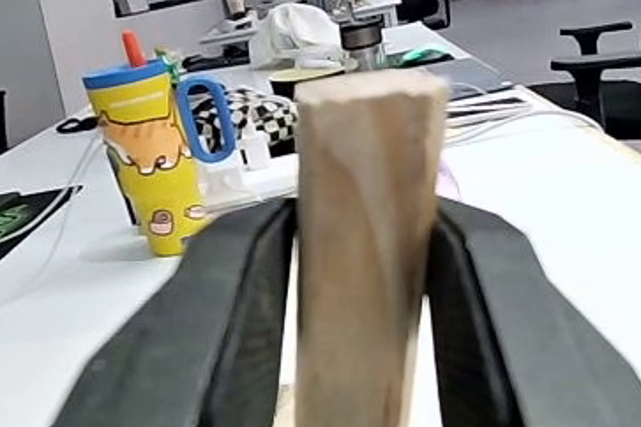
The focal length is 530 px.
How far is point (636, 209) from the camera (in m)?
0.51
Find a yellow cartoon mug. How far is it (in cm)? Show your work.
Location: (147, 124)
Opposite edges: (115, 171), (234, 131)
Size in the image = √((234 − 115)² + (171 − 131)²) = 126 px
Actual size ≈ 13.2 cm
Distance from the camera = focal length × actual size ÷ size in the image = 530 × 13.2 ÷ 126 = 55.5 cm
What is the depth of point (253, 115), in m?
0.80
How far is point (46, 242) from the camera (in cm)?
71.0
